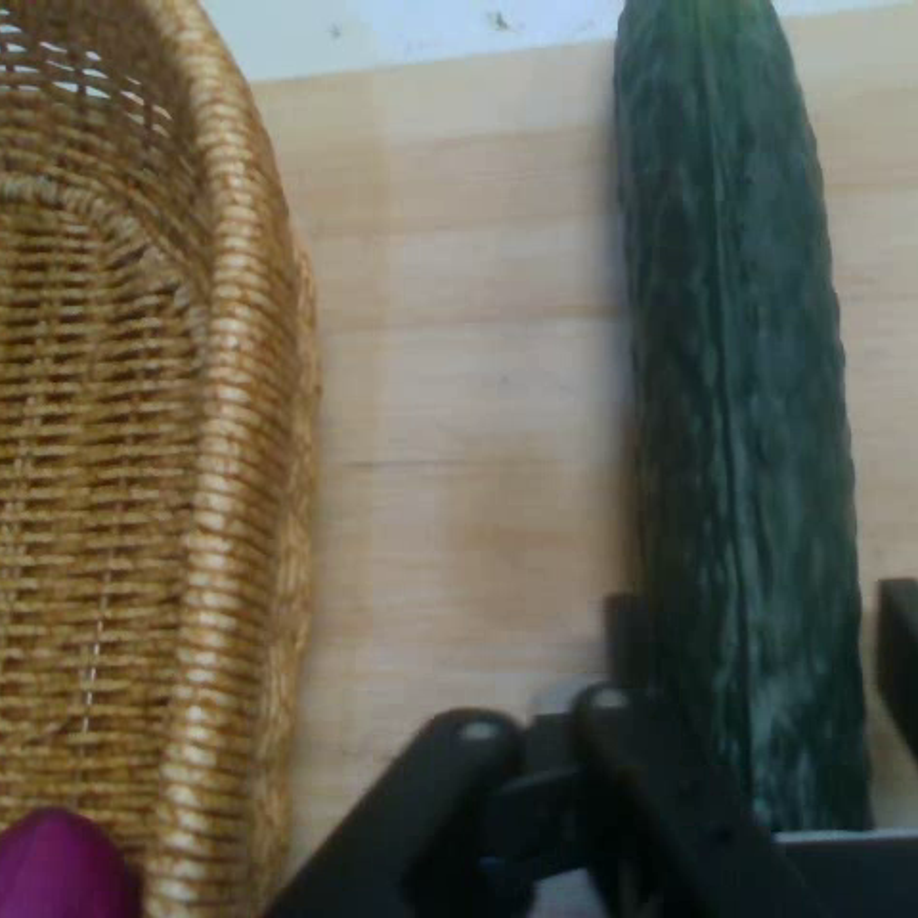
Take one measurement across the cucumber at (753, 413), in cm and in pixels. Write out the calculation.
Real size ≈ 3.6 cm
Endpoints: (634, 421), (846, 408)
Size in the image = √((846 - 634)² + (421 - 408)²) = 212 px
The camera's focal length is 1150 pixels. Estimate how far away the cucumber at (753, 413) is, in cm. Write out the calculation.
Depth = focal length × real size / size in the image = 1150 × 3.6 / 212 = 19.5 cm
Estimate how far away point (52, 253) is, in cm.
28.4
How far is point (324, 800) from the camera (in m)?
0.23
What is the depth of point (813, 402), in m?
0.19
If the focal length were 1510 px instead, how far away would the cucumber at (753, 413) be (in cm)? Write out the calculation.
Depth = focal length × real size / size in the image = 1510 × 3.6 / 212 = 25.6 cm
